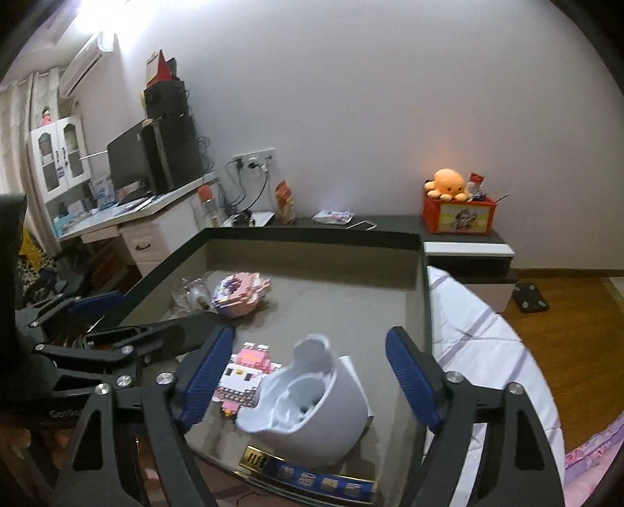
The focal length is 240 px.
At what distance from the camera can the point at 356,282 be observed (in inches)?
9.88

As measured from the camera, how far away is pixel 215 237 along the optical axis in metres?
0.303

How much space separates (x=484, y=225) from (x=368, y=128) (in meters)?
0.681

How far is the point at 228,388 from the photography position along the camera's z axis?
5.16 inches

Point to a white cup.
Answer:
[308, 406]

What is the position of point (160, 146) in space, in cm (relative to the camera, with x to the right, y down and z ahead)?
(-67.6, -49.4, 85.5)

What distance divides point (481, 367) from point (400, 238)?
0.143 metres

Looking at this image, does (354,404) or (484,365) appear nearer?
(354,404)

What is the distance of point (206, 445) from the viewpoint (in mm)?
113

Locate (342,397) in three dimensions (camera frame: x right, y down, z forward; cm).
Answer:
(1.6, 7.1, 10.3)

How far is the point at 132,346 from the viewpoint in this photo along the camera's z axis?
9.5cm

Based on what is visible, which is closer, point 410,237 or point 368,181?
point 410,237

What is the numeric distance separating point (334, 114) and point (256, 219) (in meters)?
0.659

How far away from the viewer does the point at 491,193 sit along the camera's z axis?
0.975 m

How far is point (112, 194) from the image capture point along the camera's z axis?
1384 mm

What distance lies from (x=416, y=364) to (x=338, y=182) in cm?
113.8

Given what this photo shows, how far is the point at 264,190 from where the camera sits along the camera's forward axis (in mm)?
1225

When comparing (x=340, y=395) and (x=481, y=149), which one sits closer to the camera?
(x=340, y=395)
